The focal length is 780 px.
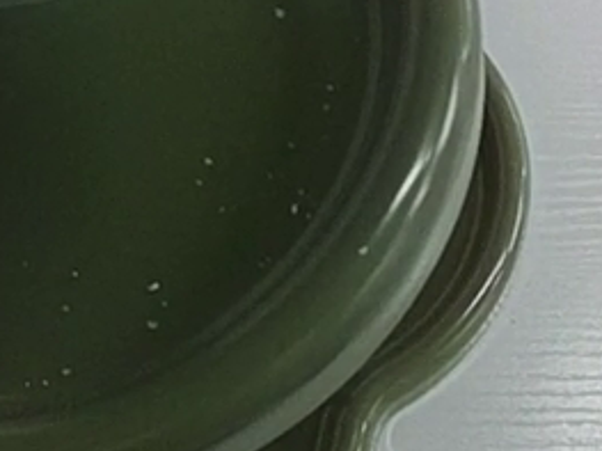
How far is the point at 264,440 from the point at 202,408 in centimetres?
1.1

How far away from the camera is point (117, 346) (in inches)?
4.02

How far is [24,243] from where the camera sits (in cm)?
11.2

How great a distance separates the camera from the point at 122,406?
90 millimetres

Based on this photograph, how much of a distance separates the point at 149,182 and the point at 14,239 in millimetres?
23

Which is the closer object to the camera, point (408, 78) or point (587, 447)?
point (408, 78)

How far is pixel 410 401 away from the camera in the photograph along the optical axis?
0.726 feet

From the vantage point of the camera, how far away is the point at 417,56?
10.3cm

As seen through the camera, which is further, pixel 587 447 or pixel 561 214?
pixel 561 214

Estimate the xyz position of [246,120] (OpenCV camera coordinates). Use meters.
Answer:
(-0.008, -0.016, 0.114)

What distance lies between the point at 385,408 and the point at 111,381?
0.131 metres

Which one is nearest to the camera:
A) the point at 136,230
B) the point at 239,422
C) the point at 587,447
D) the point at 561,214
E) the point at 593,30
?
the point at 239,422

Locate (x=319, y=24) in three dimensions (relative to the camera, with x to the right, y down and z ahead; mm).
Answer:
(3, -31, 118)

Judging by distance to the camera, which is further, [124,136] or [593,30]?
[593,30]

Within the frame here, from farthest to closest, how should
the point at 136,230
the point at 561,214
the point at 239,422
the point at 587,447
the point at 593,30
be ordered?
the point at 593,30
the point at 561,214
the point at 587,447
the point at 136,230
the point at 239,422

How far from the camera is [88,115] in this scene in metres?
0.120

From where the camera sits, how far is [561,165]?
247 millimetres

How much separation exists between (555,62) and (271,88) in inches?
7.02

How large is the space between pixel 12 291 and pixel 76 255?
0.011 m

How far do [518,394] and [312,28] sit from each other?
144 mm

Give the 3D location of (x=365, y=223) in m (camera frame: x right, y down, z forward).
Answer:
(0.008, 0.000, 0.094)

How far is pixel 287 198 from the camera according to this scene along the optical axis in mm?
106

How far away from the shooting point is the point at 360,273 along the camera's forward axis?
92 mm
